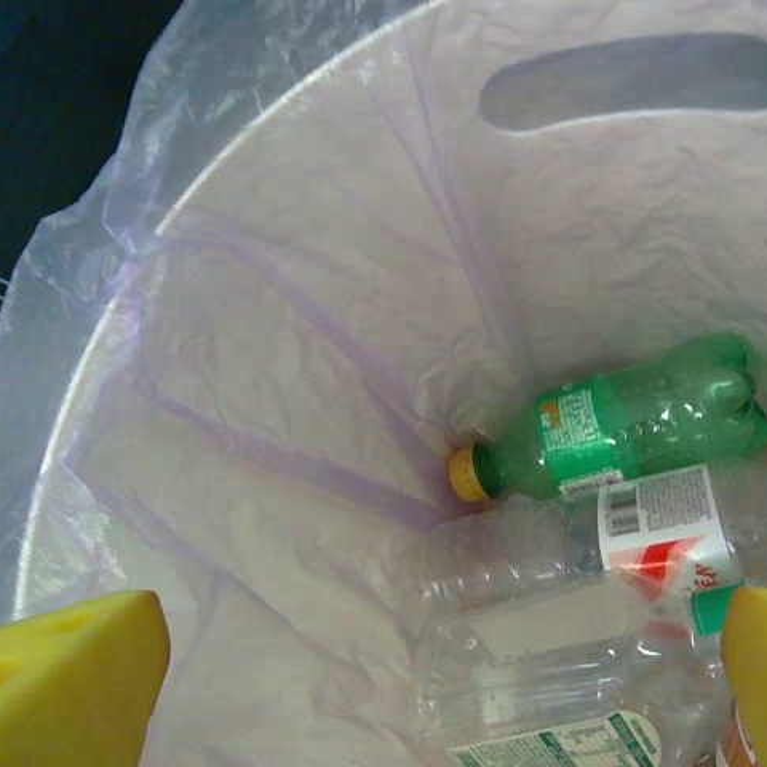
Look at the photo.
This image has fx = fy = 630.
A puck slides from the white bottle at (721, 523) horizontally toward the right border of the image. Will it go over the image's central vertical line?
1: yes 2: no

2

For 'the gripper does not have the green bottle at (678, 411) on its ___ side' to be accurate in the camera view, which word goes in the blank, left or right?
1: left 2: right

1

